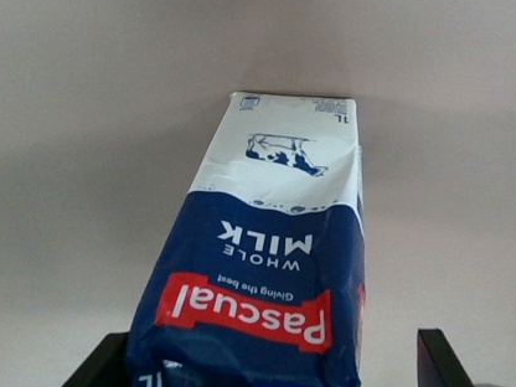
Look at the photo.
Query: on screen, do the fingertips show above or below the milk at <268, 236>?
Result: below
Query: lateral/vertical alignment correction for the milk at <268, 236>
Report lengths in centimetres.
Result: 0.4 cm left / 2.9 cm up
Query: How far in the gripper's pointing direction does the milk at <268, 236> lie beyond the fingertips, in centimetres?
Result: 2.3 cm
